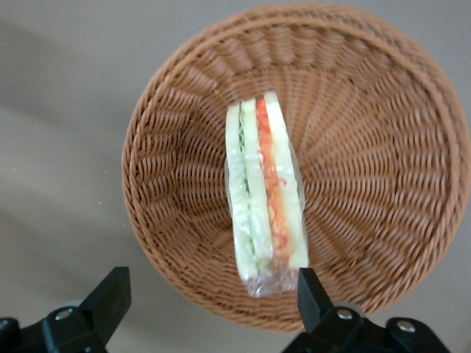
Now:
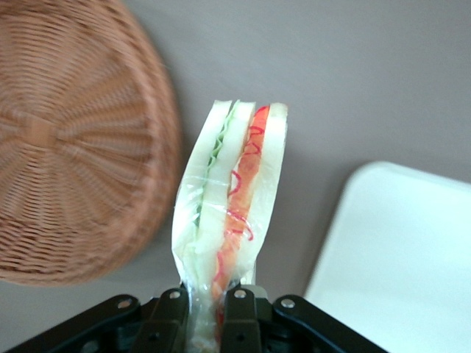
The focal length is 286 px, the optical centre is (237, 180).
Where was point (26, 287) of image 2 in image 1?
[200, 310]
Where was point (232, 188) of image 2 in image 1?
moved
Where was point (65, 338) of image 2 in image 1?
on the gripper
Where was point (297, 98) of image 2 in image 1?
out of view
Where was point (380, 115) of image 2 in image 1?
out of view
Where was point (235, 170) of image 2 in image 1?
moved
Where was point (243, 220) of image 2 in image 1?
moved
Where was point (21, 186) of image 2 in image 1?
hidden
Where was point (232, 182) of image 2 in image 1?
moved
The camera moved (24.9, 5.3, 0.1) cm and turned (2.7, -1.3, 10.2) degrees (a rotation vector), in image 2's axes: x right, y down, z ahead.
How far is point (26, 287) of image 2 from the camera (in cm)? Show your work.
Same point in image 1: (200, 310)
Lens distortion: small
Corrected for the turn = (200, 310) rotated by (-2.7, 1.3, -10.2) degrees = (231, 330)
Shift in x = 231 - 26 = 205 px
Pixels from centre = 231 - 237 = -6 px
Depth = (focal length · move right - pixels from centre · move ahead) / shift = (286 · 24.9 - (-6) · 0.1) / 205 = (7121.4 - (-0.6)) / 205 = 7122 / 205 = 34.7 cm
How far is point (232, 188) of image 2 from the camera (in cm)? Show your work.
Same point in image 1: it moved, so can't triangulate
Depth ≈ 13.6 cm
